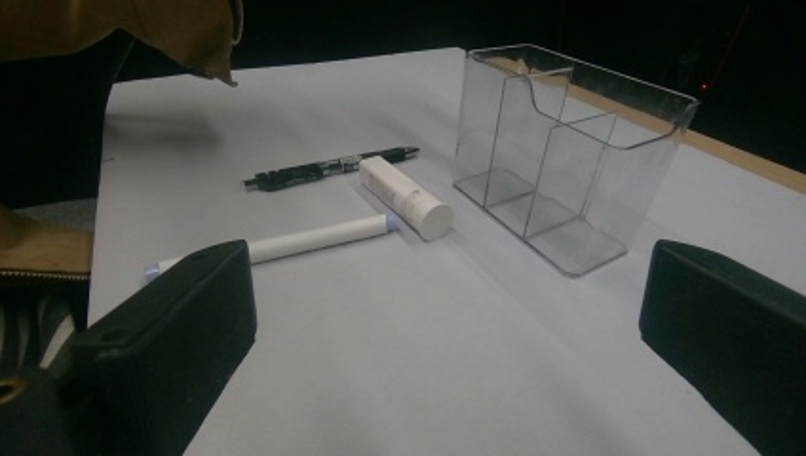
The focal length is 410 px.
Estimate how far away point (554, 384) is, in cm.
19.0
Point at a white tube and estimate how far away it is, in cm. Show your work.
Pixel: (421, 209)
Edge pixels: (393, 208), (415, 183)
Size in the image = √((415 − 393)² + (208 − 183)²) = 33 px
Actual size ≈ 2.3 cm
Distance from the camera = focal length × actual size / size in the image = 410 × 2.3 / 33 = 28.6 cm
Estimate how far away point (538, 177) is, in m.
0.242
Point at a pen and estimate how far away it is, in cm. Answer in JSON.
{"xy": [278, 179], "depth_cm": 31.1}
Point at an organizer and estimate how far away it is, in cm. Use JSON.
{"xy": [573, 130], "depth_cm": 21.3}
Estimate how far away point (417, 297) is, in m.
0.231
